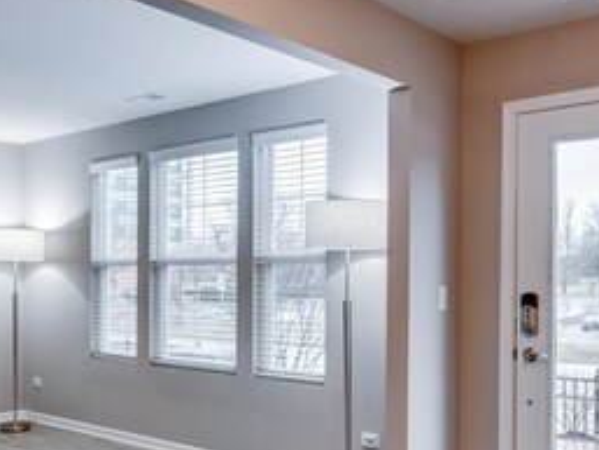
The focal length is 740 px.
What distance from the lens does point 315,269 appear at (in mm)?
4762

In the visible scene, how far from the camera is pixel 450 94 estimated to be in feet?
13.2

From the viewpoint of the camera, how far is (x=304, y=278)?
15.8ft

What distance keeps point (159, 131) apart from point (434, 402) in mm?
3072

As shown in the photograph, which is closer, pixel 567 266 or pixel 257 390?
pixel 567 266

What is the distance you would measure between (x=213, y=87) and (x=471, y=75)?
5.61ft

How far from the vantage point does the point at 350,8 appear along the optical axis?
3284mm

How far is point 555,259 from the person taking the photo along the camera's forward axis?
369 cm

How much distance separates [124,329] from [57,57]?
249 cm

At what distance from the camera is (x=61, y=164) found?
6.47 meters

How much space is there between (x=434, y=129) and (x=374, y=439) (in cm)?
184

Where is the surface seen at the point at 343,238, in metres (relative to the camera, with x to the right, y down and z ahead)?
(0.23, 0.09, 4.10)

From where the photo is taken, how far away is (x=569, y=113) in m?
3.70

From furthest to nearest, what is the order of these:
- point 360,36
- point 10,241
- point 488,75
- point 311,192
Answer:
point 10,241
point 311,192
point 488,75
point 360,36

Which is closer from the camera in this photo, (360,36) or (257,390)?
(360,36)

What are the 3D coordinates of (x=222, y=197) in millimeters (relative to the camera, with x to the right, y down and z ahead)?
(-563, -186, 5282)

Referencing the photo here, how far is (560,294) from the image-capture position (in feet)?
12.0

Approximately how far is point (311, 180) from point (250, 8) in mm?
2133

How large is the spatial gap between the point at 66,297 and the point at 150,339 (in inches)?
46.2

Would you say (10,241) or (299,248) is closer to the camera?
(299,248)

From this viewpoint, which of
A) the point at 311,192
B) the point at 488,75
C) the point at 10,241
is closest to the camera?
the point at 488,75

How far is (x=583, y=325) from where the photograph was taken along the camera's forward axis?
3.58 m

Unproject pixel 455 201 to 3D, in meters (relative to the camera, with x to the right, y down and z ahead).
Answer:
(0.82, -0.11, 4.00)
